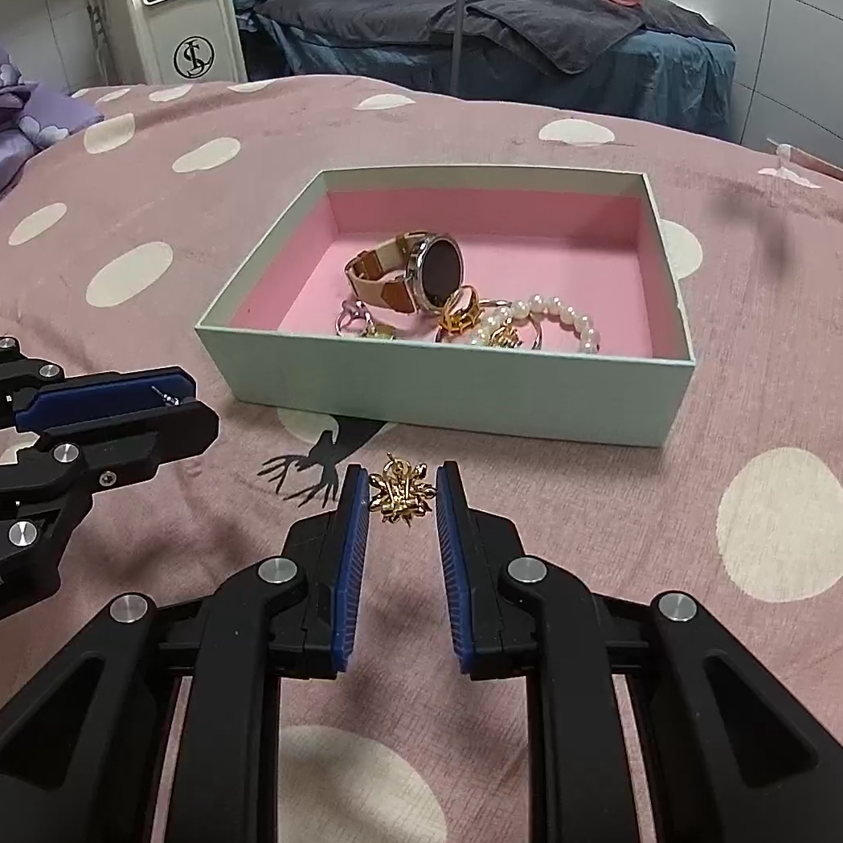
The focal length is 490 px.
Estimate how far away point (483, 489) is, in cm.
18.0
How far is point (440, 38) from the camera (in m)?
0.861
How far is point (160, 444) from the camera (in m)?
0.125
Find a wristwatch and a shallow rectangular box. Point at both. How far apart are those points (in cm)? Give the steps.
Wristwatch: pixel (412, 272), depth ~ 23.2 cm
Shallow rectangular box: pixel (577, 235), depth ~ 28.0 cm
Difference across the image ~ 10.5 cm
Depth difference = 28.0 - 23.2 = 4.8 cm
Total distance = sqrt(difference across the image**2 + depth difference**2) = sqrt(10.5**2 + 4.8**2) = 11.5 cm
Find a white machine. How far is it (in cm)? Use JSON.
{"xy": [162, 10], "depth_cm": 104.3}
